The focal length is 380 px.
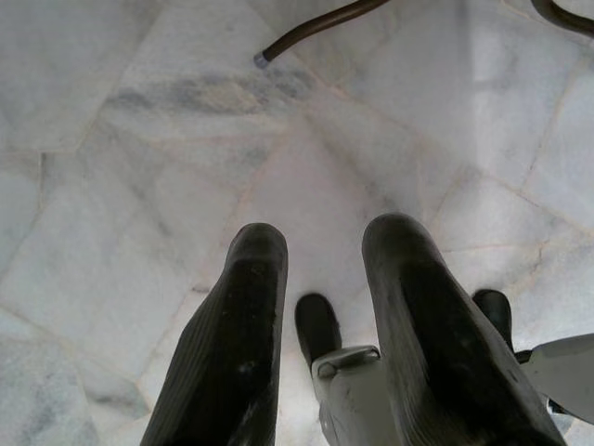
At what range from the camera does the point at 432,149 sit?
654 millimetres

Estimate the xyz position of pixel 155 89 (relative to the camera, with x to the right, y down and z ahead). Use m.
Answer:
(-0.260, -0.241, 0.672)

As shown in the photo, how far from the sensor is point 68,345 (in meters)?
0.648

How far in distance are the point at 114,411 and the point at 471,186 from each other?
725 mm

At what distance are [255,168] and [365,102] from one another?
22.5 centimetres

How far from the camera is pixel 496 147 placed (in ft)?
2.141

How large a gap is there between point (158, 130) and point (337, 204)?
34.4cm

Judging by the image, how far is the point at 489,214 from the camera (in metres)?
0.645

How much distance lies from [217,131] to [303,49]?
212 millimetres

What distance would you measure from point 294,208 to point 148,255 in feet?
0.874

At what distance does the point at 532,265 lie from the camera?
638 mm

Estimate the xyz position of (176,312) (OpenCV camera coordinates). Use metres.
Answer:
(-0.212, 0.152, 0.645)

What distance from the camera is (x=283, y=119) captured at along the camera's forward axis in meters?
0.661

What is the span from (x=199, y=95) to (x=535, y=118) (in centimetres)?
59.5

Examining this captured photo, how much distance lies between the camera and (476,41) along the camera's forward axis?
0.665m

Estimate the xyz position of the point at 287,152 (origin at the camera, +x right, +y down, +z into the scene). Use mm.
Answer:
(-22, -124, 657)

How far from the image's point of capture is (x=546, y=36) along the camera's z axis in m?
0.663

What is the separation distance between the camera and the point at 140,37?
2.231 ft
